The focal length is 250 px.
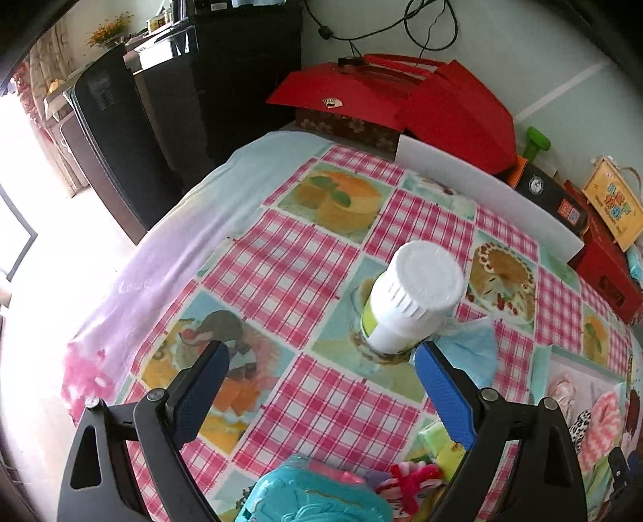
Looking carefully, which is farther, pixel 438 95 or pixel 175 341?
pixel 438 95

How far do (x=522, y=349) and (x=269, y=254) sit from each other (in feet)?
1.03

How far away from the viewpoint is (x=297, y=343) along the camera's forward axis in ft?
0.71

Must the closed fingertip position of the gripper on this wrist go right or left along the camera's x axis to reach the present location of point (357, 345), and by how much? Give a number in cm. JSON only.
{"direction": "right", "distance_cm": 3.4}

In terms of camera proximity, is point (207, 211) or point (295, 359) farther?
point (207, 211)

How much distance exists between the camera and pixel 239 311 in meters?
0.23

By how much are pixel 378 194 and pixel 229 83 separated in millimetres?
430

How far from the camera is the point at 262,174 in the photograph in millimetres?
326

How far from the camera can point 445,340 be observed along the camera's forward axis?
192 millimetres

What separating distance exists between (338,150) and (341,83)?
0.21 metres

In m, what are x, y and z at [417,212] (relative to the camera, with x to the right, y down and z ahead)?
(0.127, -0.083, 0.296)

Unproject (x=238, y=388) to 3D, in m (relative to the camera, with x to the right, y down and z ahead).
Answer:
(-0.072, 0.099, 0.193)

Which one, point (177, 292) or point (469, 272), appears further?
point (469, 272)

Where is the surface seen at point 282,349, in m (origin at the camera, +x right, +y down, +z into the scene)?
(-0.034, 0.067, 0.214)

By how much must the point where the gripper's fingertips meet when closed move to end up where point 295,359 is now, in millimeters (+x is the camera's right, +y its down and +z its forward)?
(-22, 39, 80)

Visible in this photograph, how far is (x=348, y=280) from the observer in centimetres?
24.9

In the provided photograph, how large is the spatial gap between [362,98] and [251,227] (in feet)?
1.15

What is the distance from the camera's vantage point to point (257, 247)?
262 millimetres

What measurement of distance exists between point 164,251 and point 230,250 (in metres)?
0.09

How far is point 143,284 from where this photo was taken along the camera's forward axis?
0.771 feet

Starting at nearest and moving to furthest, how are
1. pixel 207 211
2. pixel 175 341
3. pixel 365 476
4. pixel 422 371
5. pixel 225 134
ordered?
1. pixel 422 371
2. pixel 365 476
3. pixel 175 341
4. pixel 207 211
5. pixel 225 134

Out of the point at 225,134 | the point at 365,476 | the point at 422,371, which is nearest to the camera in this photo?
the point at 422,371

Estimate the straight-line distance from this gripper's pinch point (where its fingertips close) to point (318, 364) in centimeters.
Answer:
8.9

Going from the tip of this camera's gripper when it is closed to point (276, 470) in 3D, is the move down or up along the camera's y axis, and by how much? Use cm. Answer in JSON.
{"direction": "down", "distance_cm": 7.3}

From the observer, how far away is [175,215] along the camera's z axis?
0.945ft

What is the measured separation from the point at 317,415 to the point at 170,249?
0.804 feet

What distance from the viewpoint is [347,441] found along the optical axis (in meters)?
0.17
